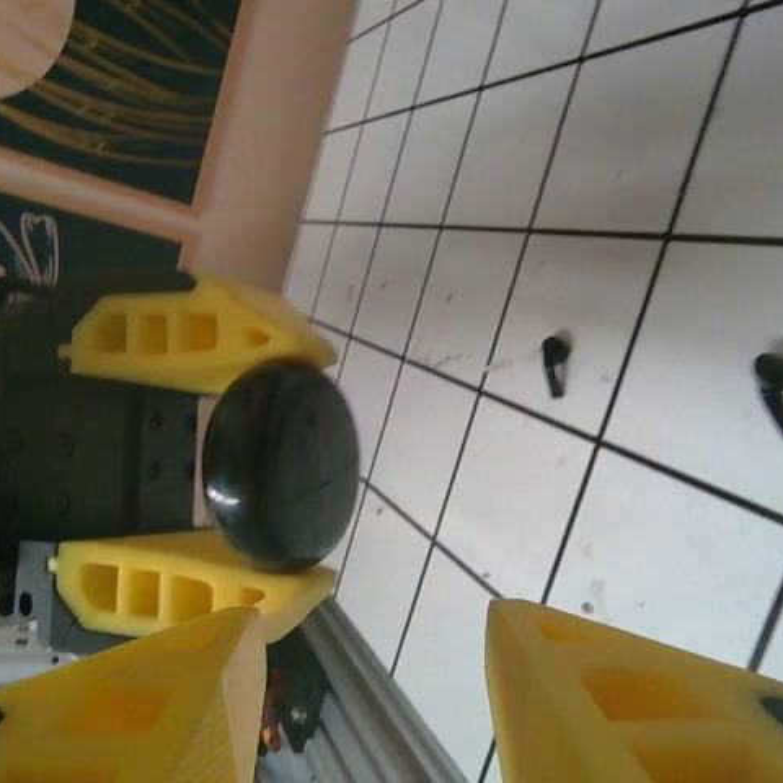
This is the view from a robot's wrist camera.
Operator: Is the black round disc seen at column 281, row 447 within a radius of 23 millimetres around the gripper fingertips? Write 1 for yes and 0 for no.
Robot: 0
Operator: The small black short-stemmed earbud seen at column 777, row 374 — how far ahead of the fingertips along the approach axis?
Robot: 14.6 centimetres
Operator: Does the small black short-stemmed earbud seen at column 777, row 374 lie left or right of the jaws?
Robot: right
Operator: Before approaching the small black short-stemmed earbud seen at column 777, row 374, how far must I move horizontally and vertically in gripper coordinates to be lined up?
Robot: 15.1 centimetres right, then 2.4 centimetres down
